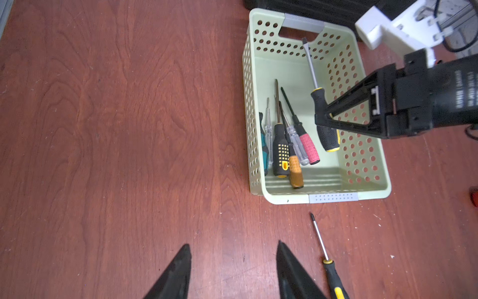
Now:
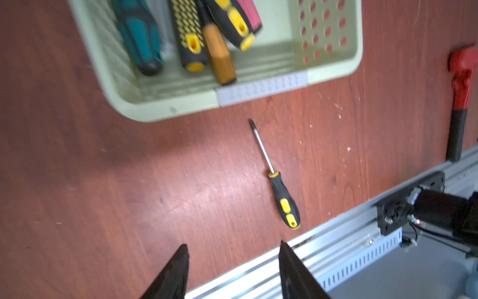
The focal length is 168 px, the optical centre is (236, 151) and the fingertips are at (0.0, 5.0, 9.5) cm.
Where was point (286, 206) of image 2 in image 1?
[340, 296]
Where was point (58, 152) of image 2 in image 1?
[198, 208]
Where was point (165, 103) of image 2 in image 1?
[285, 196]
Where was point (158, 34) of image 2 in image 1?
[268, 158]
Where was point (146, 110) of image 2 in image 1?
[276, 198]
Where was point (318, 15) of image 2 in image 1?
[357, 159]
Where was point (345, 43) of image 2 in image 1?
[378, 179]
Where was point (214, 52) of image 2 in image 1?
[292, 169]
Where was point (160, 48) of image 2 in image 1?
[268, 164]
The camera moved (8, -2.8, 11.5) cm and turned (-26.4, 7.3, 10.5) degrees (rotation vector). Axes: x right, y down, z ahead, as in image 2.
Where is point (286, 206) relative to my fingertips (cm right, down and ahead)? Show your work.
Same point in image 1: (340, 296)
Lens distortion: small, but non-square pixels can throw off triangulation
Depth by eye ≈ 22.9 cm
Right of the camera ≈ 6.8 cm
Down from the camera ≈ 7.1 cm
Offset = (right, down, depth) − fingertips = (6.8, 7.1, 22.9) − (0.0, 5.0, 9.5) = (6.8, 2.1, 13.4) cm
Between the fingers? no
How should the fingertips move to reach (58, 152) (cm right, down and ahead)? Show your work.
Same point in image 1: (198, 208)
Lens distortion: small
With the camera's turn undone = (198, 208) rotated by (26.4, -7.3, -10.5) degrees = (181, 137)
Parallax in x = 181 − 58 = 123 px
Pixels from centre = 181 − 236 = -55 px
Depth = (focal length × move right − pixels from centre × move ahead) / parallax = (168 × 8 − (-55) × 11.5) / 123 = (1344 − (-632.5)) / 123 = 1976.5 / 123 = 16.1 cm
Right of the camera = (x − centre x) × depth / focal length = (58 − 236) × 16.1 / 168 = -17.1 cm
Down from the camera = (y − centre y) × depth / focal length = (152 − 151) × 16.1 / 168 = 0.1 cm
Offset = (right, down, depth) − fingertips = (-17.1, 0.1, 16.1) − (0.0, 5.0, 9.5) = (-17.1, -4.9, 6.6) cm
Between the fingers? no
